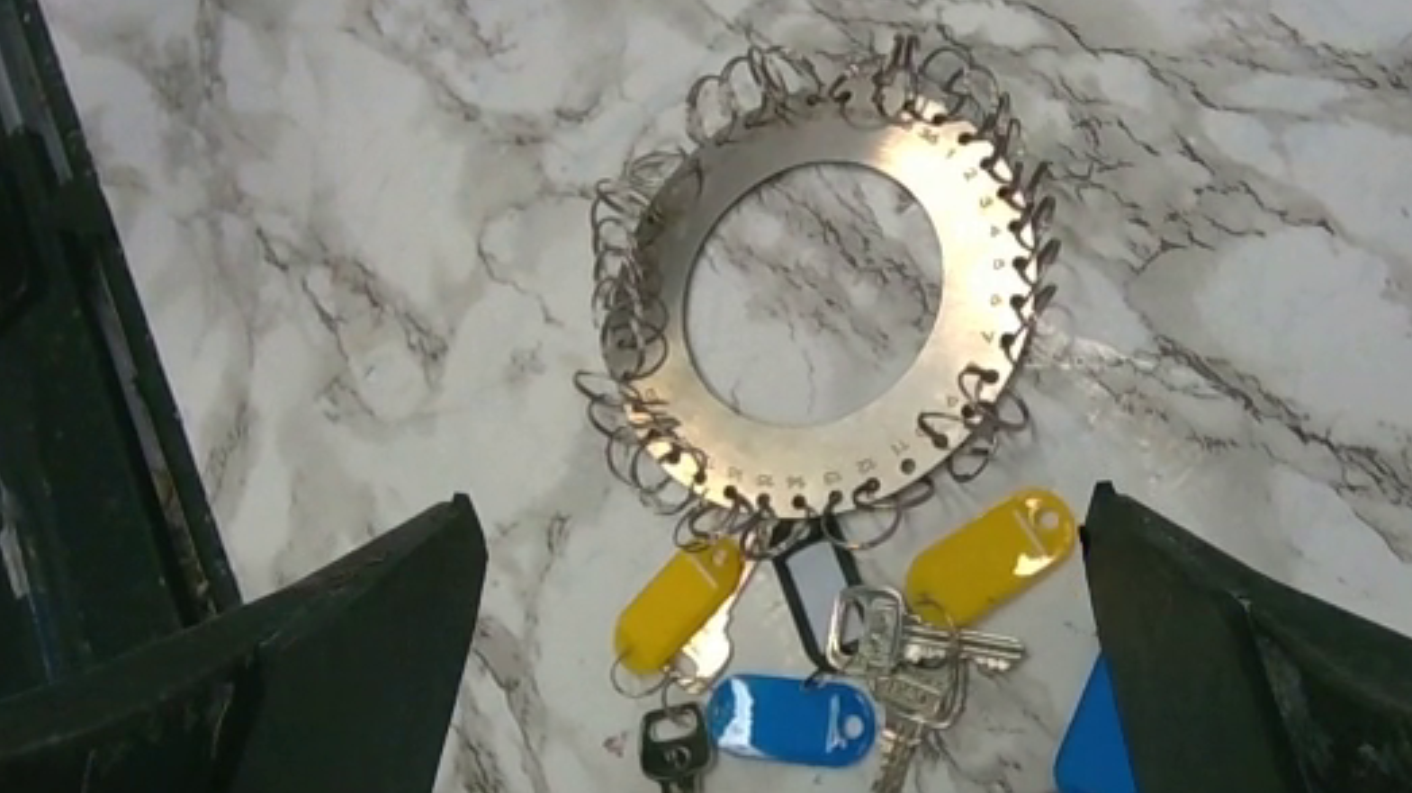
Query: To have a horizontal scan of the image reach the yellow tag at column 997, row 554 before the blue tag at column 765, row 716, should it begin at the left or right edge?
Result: Right.
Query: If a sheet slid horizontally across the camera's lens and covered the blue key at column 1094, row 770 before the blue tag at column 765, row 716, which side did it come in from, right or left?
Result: Right.
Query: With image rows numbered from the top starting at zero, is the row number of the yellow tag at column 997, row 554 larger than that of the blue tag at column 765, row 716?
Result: No.
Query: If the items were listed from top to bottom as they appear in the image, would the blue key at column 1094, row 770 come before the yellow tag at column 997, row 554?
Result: No.
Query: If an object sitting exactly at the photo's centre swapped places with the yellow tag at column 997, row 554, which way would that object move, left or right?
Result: Right.
